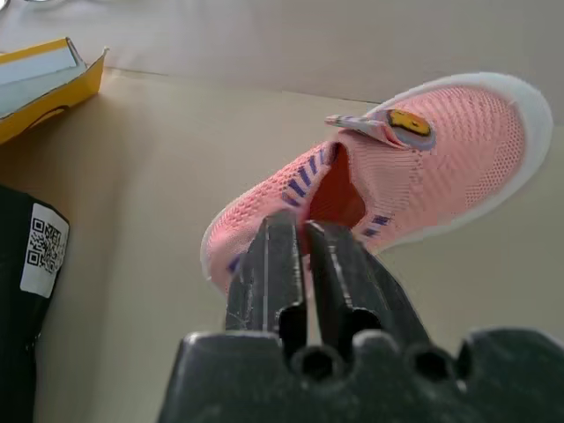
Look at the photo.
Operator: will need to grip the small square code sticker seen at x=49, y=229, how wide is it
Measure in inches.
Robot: about 0.8 in
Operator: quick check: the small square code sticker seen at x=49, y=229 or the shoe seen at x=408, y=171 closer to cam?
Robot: the shoe
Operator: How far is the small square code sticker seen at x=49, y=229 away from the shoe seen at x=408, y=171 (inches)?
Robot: about 8.1 in
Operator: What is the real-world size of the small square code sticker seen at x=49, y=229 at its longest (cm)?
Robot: about 5.0 cm
